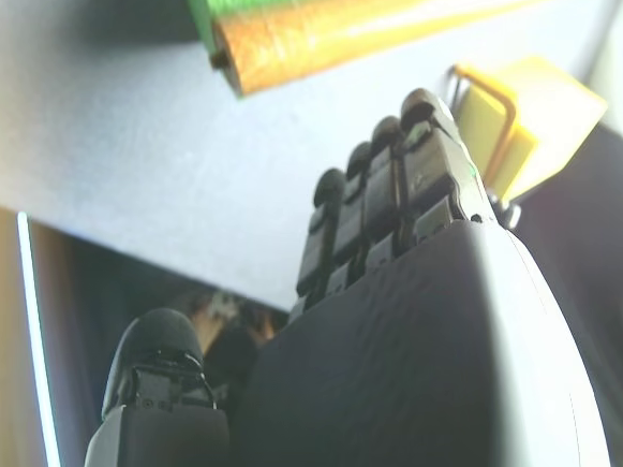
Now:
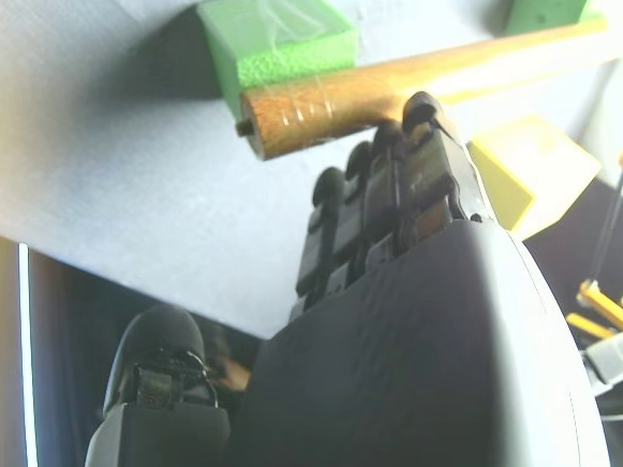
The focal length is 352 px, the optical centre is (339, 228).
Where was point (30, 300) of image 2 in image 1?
[32, 273]
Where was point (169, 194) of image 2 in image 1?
[155, 151]
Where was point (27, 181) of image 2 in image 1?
[4, 140]
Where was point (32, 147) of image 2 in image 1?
[4, 101]
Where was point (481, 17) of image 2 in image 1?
out of view
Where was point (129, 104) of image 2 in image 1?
[101, 50]
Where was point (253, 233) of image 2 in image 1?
[247, 193]
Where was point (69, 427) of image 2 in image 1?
[81, 394]
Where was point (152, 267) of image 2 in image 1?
[146, 230]
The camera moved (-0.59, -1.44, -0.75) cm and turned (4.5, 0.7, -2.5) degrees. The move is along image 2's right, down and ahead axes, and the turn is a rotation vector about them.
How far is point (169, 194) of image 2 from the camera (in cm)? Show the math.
Match in image 1: (155, 151)
Lens distortion: small
With the camera's turn undone = (155, 151) rotated by (-4.5, -0.7, 2.5) degrees = (155, 171)
Shift in y = 171 - 194 = -23 px
Pixels from centre = 171 - 228 = -57 px
Depth = (focal length * move down - pixels from centre * move ahead) / shift = (352 * (-1.44) - (-57) * (-0.75)) / (-23) = (-506.88 - 42.75) / (-23) = -549.63 / (-23) = 23.9 cm
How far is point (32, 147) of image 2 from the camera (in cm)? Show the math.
Match in image 1: (4, 101)
Lens distortion: small
With the camera's turn undone = (4, 101) rotated by (-4.5, -0.7, 2.5) degrees = (10, 116)
Shift in y = 116 - 147 = -31 px
Pixels from centre = 116 - 228 = -112 px
Depth = (focal length * move down - pixels from centre * move ahead) / shift = (352 * (-1.44) - (-112) * (-0.75)) / (-31) = (-506.88 - 84) / (-31) = -590.88 / (-31) = 19.1 cm
